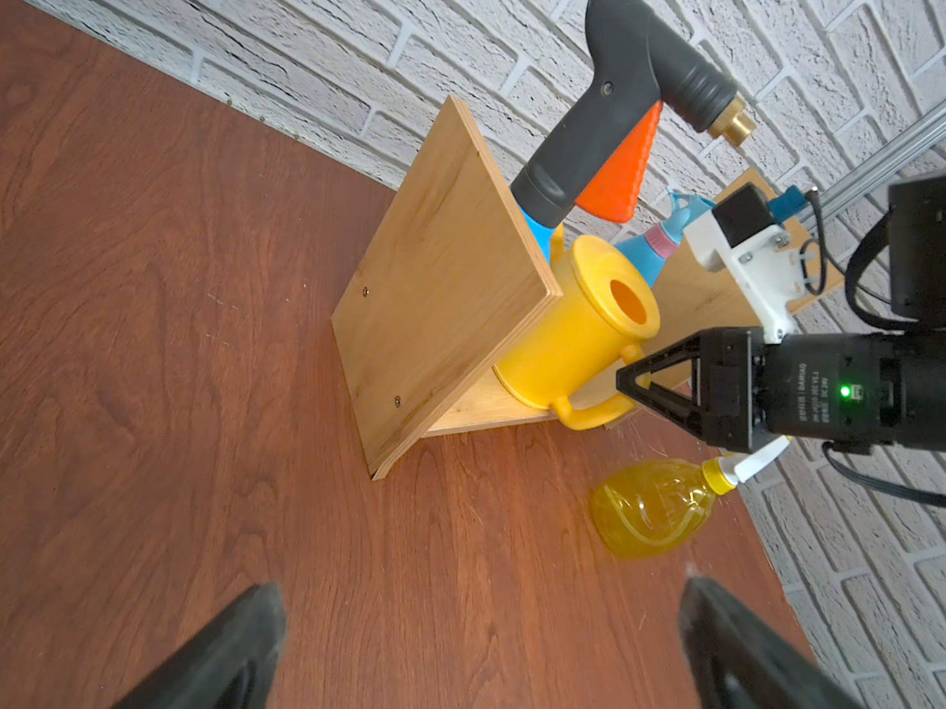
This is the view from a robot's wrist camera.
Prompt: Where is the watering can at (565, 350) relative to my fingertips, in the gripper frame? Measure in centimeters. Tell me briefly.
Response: It's 6.4 cm right, 6.5 cm down and 24.5 cm forward.

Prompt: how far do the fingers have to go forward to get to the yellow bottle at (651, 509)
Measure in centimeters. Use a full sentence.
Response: In the pointing direction, the distance still to close between the jaws and the yellow bottle at (651, 509) is 25.5 cm.

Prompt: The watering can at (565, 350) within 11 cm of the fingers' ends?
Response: No

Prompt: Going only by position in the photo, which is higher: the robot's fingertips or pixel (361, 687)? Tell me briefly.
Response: The robot's fingertips are higher in the photo.

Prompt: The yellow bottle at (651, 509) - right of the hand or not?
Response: Yes

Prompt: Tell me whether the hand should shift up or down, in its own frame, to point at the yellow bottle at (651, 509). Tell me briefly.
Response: It's down.

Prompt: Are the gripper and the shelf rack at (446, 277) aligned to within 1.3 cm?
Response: No

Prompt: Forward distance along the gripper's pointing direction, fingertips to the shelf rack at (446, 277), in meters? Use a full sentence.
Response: The fingertips would come level with the shelf rack at (446, 277) after a forward move of 0.197 m.

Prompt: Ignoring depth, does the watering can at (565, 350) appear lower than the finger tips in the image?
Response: No.

